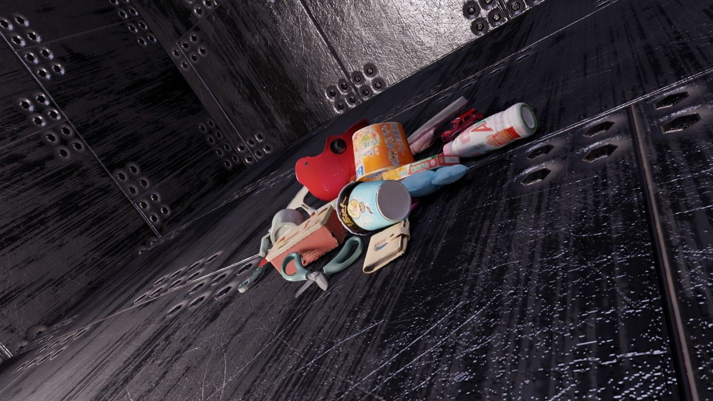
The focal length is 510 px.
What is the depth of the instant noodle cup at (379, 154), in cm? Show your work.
Edge pixels: (353, 156), (407, 139)
Physical size ~ 13.1 cm
Size in the image = sqrt((407 - 353)**2 + (156 - 139)**2) = 57 px
Distance = focal length * physical size / size in the image = 510 * 13.1 / 57 = 117.2 cm
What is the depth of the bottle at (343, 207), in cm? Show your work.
Edge pixels: (353, 181), (353, 234)
Physical size ~ 12.3 cm
Size in the image = 234 - 181 = 53 px
Distance = focal length * physical size / size in the image = 510 * 12.3 / 53 = 118.4 cm
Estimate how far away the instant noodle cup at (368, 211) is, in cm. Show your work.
Edge pixels: (335, 207), (410, 207)
Physical size ~ 14.1 cm
Size in the image = 410 - 335 = 75 px
Distance = focal length * physical size / size in the image = 510 * 14.1 / 75 = 95.9 cm
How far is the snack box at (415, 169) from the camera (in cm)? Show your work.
Edge pixels: (380, 178), (458, 156)
Physical size ~ 17.4 cm
Size in the image = sqrt((458 - 380)**2 + (178 - 156)**2) = 81 px
Distance = focal length * physical size / size in the image = 510 * 17.4 / 81 = 109.6 cm
